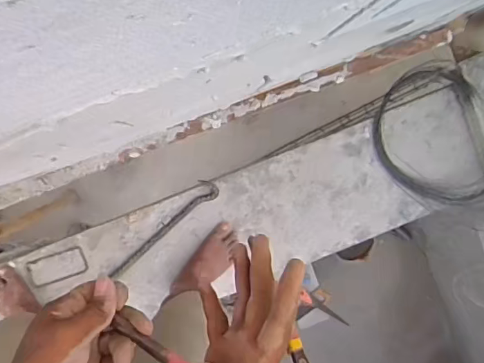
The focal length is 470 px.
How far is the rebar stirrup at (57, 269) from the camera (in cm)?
120.3
